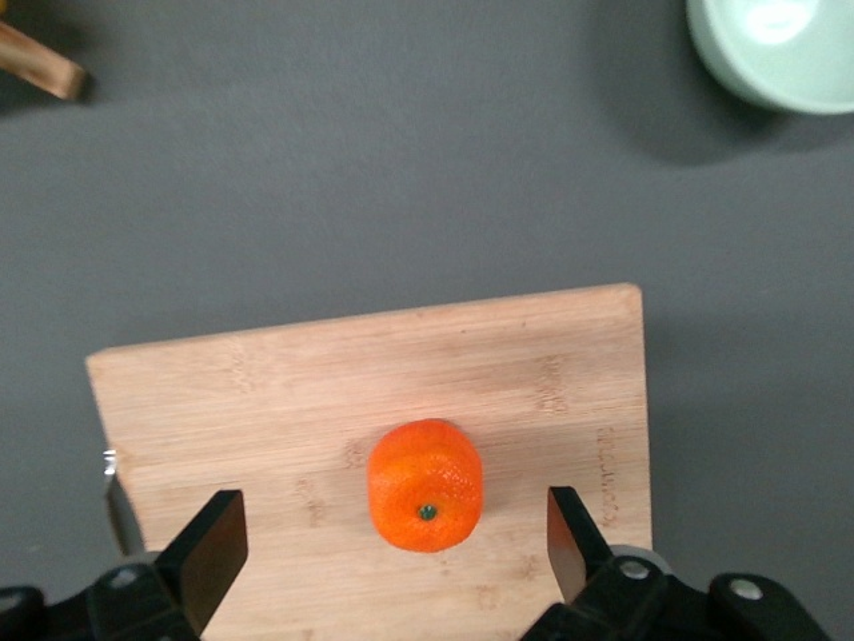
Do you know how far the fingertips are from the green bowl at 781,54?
Distance is 30.4 centimeters.
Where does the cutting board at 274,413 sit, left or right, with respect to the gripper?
Looks like left.
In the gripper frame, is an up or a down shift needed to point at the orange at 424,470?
The gripper should go down.
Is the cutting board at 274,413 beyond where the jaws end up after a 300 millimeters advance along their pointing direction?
no
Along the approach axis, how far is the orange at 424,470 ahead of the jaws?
That'd be 10.0 centimeters.
